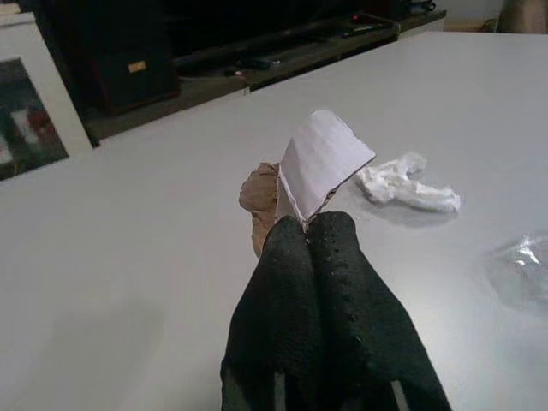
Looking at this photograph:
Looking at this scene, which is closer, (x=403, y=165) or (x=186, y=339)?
(x=186, y=339)

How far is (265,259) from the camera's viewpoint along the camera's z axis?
0.254ft

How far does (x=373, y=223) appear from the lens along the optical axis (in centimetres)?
30.6

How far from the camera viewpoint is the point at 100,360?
0.732ft

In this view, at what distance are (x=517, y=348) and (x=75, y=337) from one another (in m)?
0.285

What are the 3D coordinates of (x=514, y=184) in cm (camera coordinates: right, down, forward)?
(22.7, -2.1, 33.0)

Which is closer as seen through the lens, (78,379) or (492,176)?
(78,379)

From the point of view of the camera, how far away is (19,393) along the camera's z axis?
0.694ft

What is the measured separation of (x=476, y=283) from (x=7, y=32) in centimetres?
92.6

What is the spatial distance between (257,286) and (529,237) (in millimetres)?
285

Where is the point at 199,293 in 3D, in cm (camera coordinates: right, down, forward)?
(-6.0, 6.6, 26.3)

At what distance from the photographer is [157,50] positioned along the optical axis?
0.924 meters

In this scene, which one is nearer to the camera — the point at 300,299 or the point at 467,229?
the point at 300,299

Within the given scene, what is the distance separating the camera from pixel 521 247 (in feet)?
0.861

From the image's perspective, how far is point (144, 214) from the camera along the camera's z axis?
14.30 inches

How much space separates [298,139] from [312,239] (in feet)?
0.155

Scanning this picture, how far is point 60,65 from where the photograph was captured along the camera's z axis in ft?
2.686

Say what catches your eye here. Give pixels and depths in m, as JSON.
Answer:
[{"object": "paper scrap", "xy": [318, 162], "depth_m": 0.111}]
